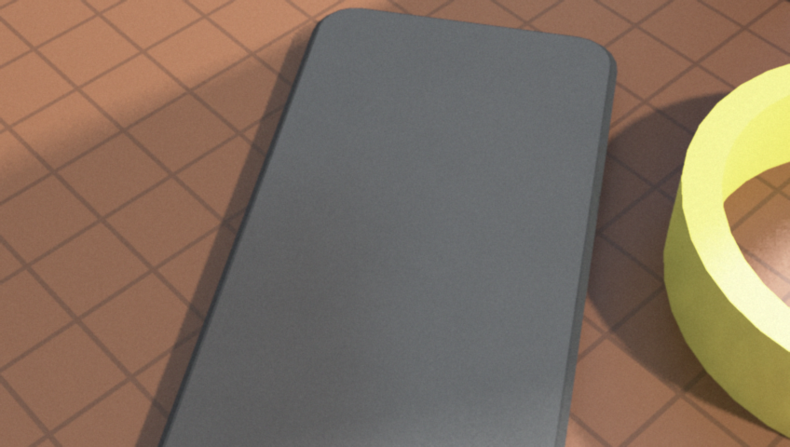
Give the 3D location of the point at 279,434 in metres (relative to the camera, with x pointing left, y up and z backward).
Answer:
(0.022, -0.040, -0.239)

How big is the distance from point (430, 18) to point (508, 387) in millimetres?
108

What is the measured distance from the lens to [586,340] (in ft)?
0.862

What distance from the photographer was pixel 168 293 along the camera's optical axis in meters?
0.271

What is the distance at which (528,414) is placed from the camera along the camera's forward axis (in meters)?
0.242

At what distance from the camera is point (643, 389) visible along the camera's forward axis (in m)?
0.255

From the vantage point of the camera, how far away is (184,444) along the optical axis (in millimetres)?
238

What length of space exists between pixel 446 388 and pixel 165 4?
142 millimetres

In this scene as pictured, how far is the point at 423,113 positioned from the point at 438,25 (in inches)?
1.20

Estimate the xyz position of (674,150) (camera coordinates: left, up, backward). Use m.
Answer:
(-0.065, 0.017, -0.297)

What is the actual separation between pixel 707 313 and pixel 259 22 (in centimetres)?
14.1

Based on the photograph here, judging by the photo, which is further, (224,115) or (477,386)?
(224,115)

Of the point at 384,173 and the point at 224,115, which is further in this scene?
the point at 224,115

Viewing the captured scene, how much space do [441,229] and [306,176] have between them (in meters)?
0.033

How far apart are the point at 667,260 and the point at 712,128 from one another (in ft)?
0.096

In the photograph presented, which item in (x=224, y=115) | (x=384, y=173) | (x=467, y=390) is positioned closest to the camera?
(x=467, y=390)

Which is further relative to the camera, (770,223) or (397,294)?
(770,223)

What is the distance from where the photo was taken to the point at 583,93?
0.297 m

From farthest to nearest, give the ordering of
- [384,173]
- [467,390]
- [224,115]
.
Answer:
[224,115], [384,173], [467,390]

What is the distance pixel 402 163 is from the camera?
28.4cm

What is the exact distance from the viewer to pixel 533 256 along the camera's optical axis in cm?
26.6

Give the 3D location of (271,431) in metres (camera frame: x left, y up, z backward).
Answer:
(0.023, -0.039, -0.240)

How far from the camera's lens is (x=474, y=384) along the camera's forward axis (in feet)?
0.808
